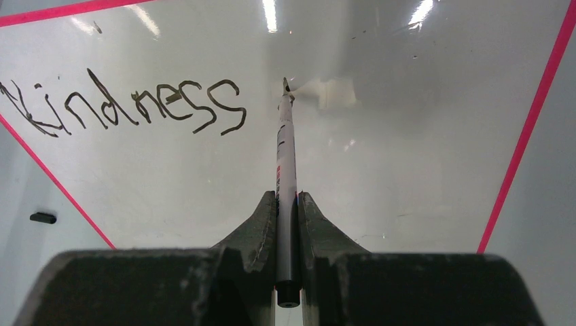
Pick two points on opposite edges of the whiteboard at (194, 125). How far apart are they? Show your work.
Physical span ≈ 40.8 cm
Edges: (7, 125), (522, 125)
Span in pixels = 522 - 7 = 515 px
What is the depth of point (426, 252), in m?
0.280
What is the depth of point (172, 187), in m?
0.275
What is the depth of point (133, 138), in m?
0.244
